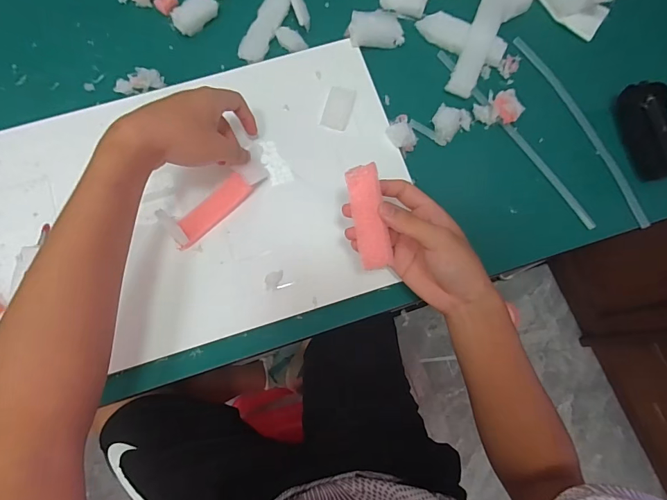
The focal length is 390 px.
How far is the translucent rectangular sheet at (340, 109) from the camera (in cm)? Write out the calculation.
Endpoints: (345, 88), (332, 130)
True size ≈ 5.0 cm
Apparent size = sqrt((345 - 332)^2 + (130 - 88)^2) = 44 px
Depth = focal length * true size / apparent size = 390 * 5.0 / 44 = 44.3 cm
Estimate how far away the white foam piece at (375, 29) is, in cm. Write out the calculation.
Endpoints: (346, 32), (403, 32)
True size ≈ 6.9 cm
Apparent size = 403 - 346 = 57 px
Depth = focal length * true size / apparent size = 390 * 6.9 / 57 = 47.2 cm
